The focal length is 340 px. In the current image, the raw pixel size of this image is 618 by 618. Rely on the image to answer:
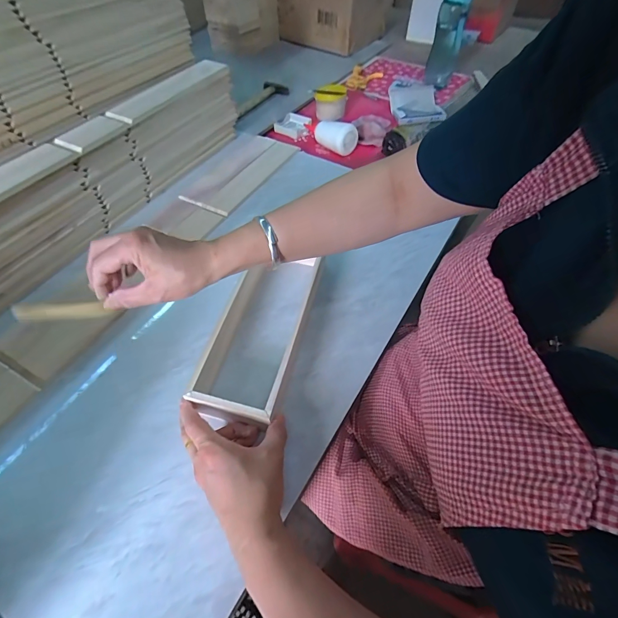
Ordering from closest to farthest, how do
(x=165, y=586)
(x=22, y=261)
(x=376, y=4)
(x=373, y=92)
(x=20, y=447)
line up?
(x=165, y=586) < (x=20, y=447) < (x=22, y=261) < (x=373, y=92) < (x=376, y=4)

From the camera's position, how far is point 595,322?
169 mm

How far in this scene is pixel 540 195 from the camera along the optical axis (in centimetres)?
21.7

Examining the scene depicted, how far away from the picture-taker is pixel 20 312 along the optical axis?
1.055 feet

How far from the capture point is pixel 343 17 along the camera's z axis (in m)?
1.06

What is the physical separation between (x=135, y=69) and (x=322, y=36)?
78.3 cm

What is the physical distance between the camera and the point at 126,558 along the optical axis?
326mm

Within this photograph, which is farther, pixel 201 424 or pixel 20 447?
pixel 20 447

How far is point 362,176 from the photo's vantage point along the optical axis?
358mm

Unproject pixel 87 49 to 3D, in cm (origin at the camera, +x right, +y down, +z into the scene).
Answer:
(-34.2, -40.1, 52.3)

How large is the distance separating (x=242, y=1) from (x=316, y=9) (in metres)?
0.23

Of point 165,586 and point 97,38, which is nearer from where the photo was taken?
point 165,586

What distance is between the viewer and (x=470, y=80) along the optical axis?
1011mm

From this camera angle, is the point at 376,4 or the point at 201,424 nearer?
the point at 201,424

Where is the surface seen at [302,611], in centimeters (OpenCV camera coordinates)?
(-0.5, 21.8, 24.4)

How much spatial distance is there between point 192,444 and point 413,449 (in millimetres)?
238

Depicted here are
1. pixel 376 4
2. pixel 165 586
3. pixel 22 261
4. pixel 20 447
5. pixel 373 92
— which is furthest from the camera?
pixel 376 4

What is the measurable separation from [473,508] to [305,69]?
1.22 m

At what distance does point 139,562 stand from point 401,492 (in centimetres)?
27.6

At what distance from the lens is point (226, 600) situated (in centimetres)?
30.9

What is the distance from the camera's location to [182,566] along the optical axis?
32.3 centimetres

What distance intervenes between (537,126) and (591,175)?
1.80 inches

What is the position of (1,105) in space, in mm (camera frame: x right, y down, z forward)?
(-418, -276, 460)
